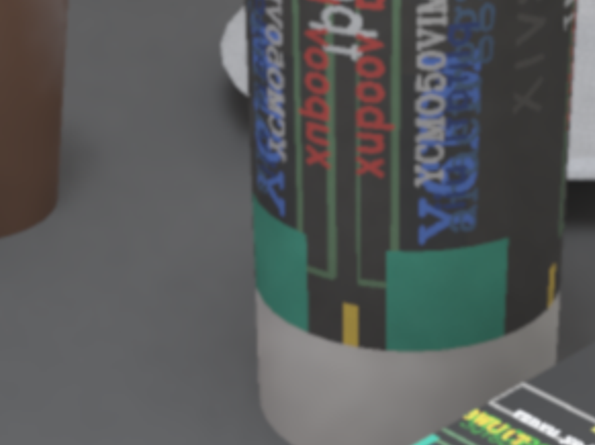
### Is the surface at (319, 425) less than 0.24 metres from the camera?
no

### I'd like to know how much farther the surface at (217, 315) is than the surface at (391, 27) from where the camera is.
approximately 0.141 metres

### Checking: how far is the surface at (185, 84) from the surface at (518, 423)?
approximately 0.382 metres

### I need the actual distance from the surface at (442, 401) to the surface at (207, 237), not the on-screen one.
approximately 0.164 metres

